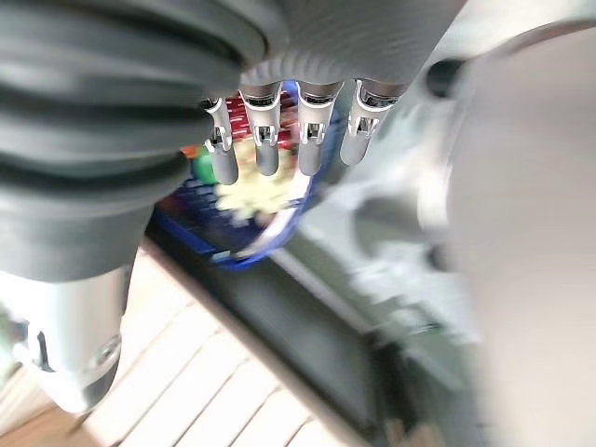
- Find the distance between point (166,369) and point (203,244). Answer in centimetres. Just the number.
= 23.1
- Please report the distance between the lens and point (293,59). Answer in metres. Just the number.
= 0.074
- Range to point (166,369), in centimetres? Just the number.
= 52.4
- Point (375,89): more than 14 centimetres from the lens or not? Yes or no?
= no
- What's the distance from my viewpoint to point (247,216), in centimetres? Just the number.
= 56.2
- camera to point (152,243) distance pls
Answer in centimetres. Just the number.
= 48.9
